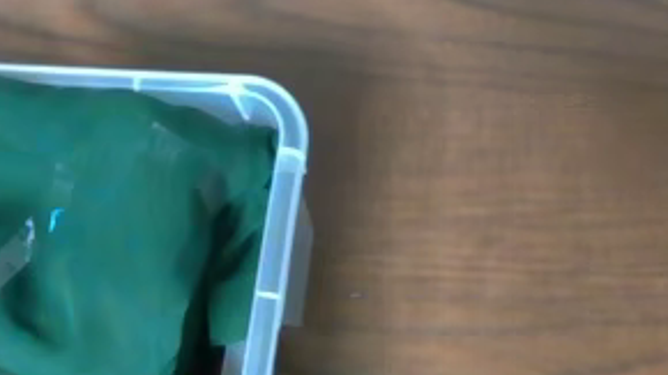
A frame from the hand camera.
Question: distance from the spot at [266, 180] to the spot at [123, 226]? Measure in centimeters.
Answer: 5.7

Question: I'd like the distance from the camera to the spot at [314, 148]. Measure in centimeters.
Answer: 44.0

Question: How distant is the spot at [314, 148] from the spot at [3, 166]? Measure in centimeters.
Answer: 17.6

